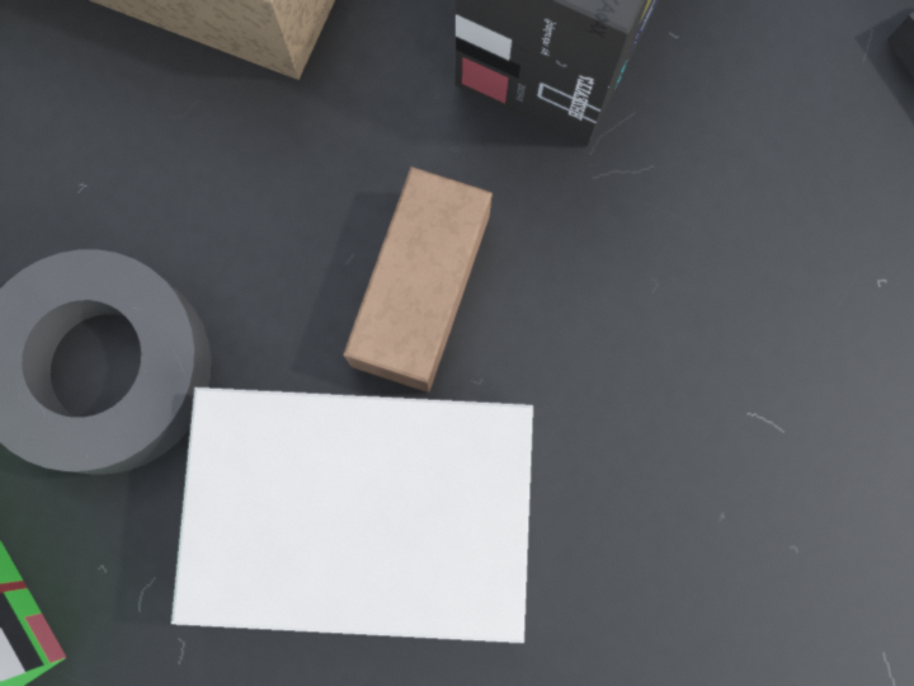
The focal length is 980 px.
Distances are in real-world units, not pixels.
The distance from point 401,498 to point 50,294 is 11 centimeters.
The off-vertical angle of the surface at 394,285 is 90°.
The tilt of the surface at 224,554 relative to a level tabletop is 0°.
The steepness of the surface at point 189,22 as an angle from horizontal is 90°.
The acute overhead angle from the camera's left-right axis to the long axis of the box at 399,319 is 72°.
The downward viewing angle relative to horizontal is 80°.
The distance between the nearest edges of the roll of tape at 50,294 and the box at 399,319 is 4 centimeters.
